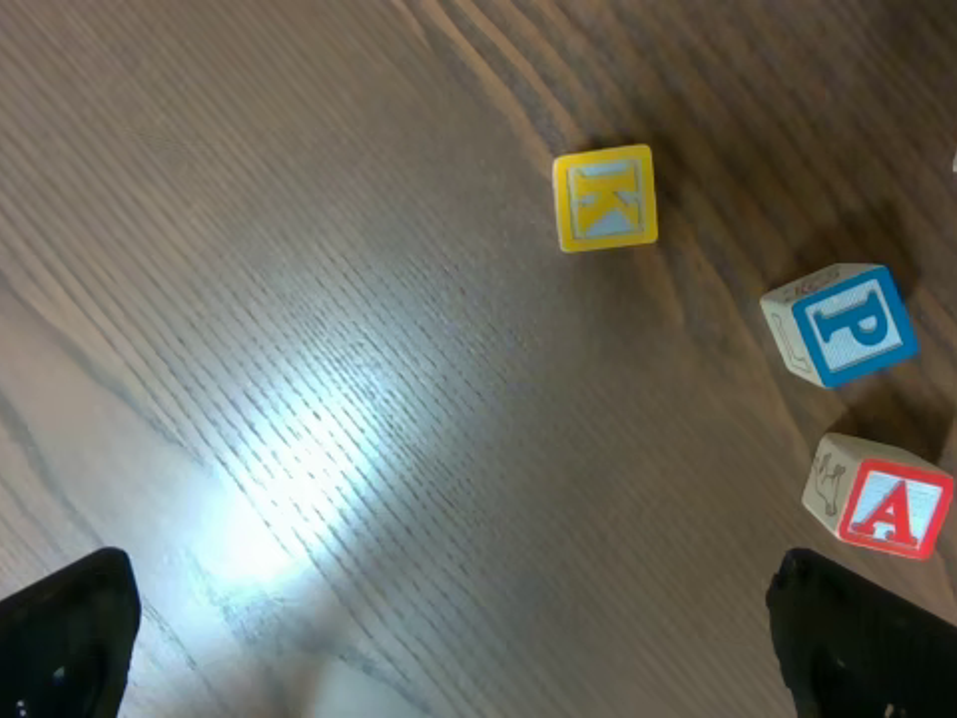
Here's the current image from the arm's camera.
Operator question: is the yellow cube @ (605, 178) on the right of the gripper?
Yes

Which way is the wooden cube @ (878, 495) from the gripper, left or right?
Right

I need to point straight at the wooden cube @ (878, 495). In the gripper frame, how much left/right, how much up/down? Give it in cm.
13.8 cm to the right, 5.7 cm down

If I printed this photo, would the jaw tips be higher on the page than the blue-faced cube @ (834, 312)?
No

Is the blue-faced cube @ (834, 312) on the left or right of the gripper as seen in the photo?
Right

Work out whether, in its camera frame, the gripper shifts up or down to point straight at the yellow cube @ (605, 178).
Up

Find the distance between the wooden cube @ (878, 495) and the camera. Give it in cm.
About 20.5 cm

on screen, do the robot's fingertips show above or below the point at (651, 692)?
Above

